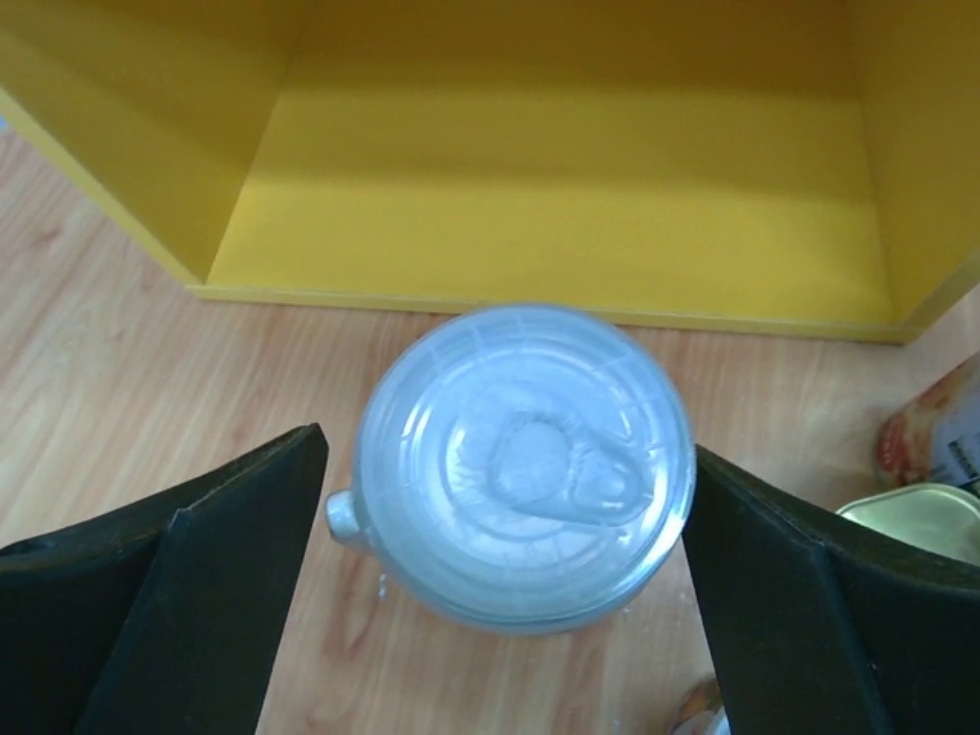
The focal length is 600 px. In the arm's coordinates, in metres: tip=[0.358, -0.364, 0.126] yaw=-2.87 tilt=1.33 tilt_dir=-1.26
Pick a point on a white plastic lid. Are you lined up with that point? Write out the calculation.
White plastic lid: at (522, 493)
Where the gripper would land, going straight down: (496, 447)
Gap right in the picture ≈ 0.012 m
Gap up in the picture ≈ -0.023 m
Picture right, in the arm's axes = (cos(yaw), sin(yaw)) = (cos(-2.87), sin(-2.87)) = (-0.963, -0.268)
Picture up, in the arm's axes = (-sin(yaw), cos(yaw)) = (0.268, -0.963)
Move = gap right × picture right + gap up × picture up = 0.012 × (-0.963, -0.268) + (-0.023) × (0.268, -0.963) = (-0.018, 0.019) m
Goal = tip + move = (0.358, -0.364) + (-0.018, 0.019) = (0.340, -0.345) m
Length of the move = √((-0.018)² + 0.019²) = 0.026 m
Lined up (within 0.02 m)? 0.026 ≥ 0.02, so no
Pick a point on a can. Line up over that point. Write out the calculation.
Can: at (930, 437)
Where the gripper would land, going straight down: (496, 447)
Gap right in the picture ≈ 0.138 m
Gap up in the picture ≈ 0.024 m
Picture right, in the arm's axes = (cos(yaw), sin(yaw)) = (cos(-2.87), sin(-2.87)) = (-0.963, -0.268)
Picture up, in the arm's axes = (-sin(yaw), cos(yaw)) = (0.268, -0.963)
Move = gap right × picture right + gap up × picture up = 0.138 × (-0.963, -0.268) + 0.024 × (0.268, -0.963) = (-0.126, -0.060) m
Goal = tip + move = (0.358, -0.364) + (-0.126, -0.060) = (0.232, -0.424) m
Length of the move = √((-0.126)² + (-0.060)²) = 0.140 m
Lined up already (within 0.02 m)? 0.140 ≥ 0.02, so no
